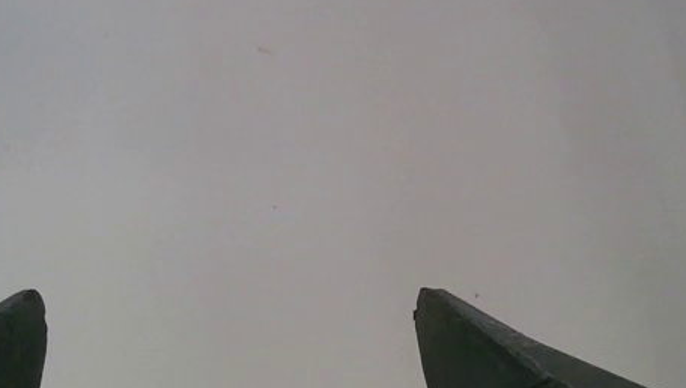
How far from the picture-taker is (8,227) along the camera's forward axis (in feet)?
1.060

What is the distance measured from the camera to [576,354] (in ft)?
1.568

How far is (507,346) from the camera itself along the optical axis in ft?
0.354

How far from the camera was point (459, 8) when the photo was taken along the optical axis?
0.555 metres

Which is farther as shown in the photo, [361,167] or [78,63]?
[361,167]

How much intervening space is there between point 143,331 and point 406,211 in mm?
199

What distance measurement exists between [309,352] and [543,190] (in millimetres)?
241

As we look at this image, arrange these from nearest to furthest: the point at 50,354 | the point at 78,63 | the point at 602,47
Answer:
the point at 50,354 < the point at 78,63 < the point at 602,47

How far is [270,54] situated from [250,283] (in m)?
0.163

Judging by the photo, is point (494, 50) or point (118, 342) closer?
point (118, 342)

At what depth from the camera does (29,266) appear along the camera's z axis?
0.322 meters

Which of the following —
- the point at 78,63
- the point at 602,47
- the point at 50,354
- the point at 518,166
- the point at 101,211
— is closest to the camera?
the point at 50,354

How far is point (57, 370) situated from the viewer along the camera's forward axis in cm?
31.0

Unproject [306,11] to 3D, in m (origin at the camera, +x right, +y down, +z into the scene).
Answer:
(-0.029, -0.131, 0.477)

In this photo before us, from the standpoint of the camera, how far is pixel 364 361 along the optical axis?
0.396 metres

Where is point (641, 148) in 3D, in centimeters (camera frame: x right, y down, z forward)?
(24.7, -3.7, 59.5)

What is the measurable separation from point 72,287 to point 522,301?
0.304 m

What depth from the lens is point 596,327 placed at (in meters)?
0.495

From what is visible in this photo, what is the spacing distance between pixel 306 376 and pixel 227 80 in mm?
195

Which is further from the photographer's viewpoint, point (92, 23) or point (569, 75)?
point (569, 75)

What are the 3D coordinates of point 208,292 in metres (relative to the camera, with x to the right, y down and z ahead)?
(-0.078, 0.057, 0.365)

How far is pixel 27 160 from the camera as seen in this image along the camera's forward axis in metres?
0.342

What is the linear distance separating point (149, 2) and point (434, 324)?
348 mm
